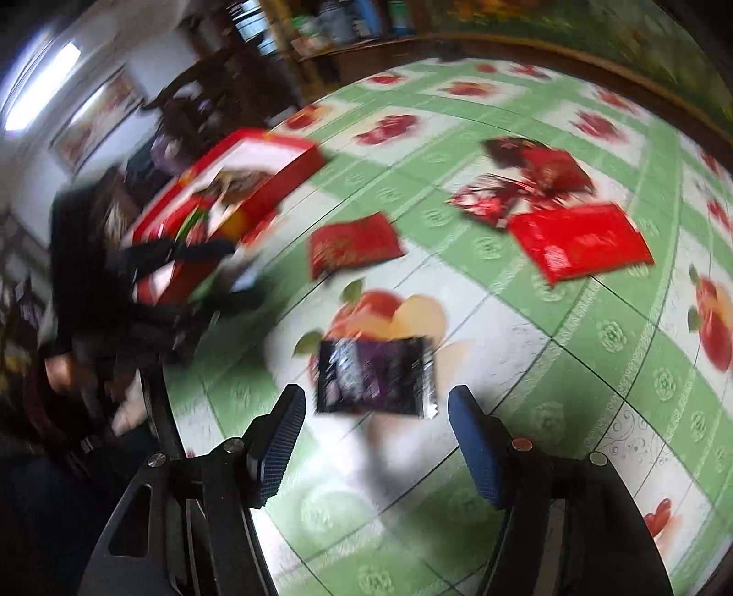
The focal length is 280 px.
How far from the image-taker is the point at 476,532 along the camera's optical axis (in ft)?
0.337

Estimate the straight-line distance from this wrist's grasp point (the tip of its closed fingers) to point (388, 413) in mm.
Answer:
24

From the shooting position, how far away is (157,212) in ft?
1.165

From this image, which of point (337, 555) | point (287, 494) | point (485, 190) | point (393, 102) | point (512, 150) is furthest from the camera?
point (393, 102)

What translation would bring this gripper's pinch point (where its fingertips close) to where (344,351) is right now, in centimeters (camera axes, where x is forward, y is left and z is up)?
(3.1, 1.8, 1.6)

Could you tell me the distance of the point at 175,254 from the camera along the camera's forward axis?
0.187 metres

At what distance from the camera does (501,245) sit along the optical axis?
0.174 meters

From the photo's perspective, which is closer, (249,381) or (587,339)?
(587,339)

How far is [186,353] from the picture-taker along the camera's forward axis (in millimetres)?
127

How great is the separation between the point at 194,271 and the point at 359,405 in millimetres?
220

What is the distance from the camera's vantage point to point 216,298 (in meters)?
0.155

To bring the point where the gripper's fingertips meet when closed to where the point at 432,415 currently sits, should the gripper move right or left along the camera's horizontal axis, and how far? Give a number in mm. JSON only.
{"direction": "right", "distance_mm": 29}

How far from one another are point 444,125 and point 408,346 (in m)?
0.273

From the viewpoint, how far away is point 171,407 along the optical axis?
18.9 centimetres

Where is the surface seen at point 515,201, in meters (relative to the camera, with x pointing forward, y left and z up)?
(0.187, -0.110, 0.089)

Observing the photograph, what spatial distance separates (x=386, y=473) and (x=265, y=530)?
0.291ft

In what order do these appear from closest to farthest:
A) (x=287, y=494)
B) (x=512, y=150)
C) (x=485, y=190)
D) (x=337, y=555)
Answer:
(x=337, y=555)
(x=287, y=494)
(x=485, y=190)
(x=512, y=150)

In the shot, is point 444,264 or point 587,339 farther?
point 444,264

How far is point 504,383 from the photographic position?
0.445ft

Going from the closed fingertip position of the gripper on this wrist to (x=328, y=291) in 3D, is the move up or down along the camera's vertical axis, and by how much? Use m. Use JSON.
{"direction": "up", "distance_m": 0.054}

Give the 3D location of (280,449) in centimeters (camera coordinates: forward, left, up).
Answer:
(8.5, 3.2, -4.6)

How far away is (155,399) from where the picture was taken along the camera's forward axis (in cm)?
19.2

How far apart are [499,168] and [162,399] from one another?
366 mm

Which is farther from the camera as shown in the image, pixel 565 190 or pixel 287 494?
pixel 565 190

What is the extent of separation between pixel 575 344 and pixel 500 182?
0.128 metres

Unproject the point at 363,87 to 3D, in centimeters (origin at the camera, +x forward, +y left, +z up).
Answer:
(41.2, 1.9, 44.0)

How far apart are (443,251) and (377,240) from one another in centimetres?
4.7
